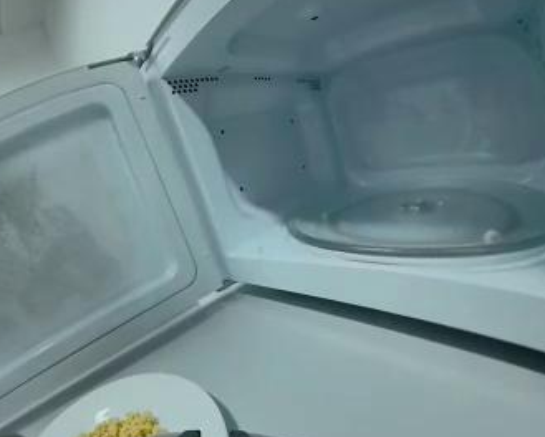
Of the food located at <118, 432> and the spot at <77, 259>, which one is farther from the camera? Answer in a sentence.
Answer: Measured from the camera, the farther of the spot at <77, 259> and the food located at <118, 432> is the spot at <77, 259>.
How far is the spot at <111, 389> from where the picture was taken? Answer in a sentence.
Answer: From the lens, the spot at <111, 389> is about 109 mm away.
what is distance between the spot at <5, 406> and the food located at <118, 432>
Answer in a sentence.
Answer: The spot at <5, 406> and the food located at <118, 432> are 137 mm apart.
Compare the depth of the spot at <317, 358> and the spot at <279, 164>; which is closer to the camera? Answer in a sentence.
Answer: Comparing the spot at <317, 358> and the spot at <279, 164>, the smaller distance from the camera belongs to the spot at <317, 358>.
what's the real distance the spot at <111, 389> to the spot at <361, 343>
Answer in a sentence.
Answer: The actual distance between the spot at <111, 389> and the spot at <361, 343> is close to 168 mm.
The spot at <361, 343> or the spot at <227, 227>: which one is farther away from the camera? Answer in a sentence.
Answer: Measured from the camera, the farther of the spot at <361, 343> and the spot at <227, 227> is the spot at <227, 227>.
